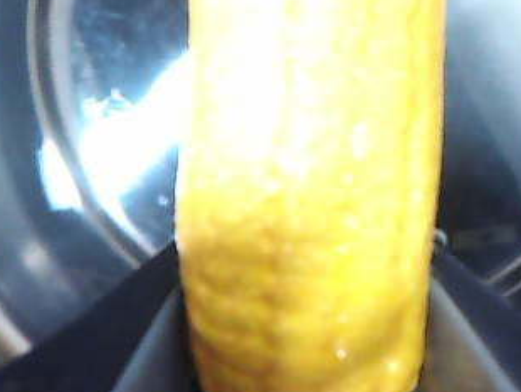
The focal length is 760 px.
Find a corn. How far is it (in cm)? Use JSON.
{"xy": [320, 58], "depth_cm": 9.8}
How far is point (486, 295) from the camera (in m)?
0.110
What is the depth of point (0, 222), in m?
0.154
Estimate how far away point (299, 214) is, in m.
0.099
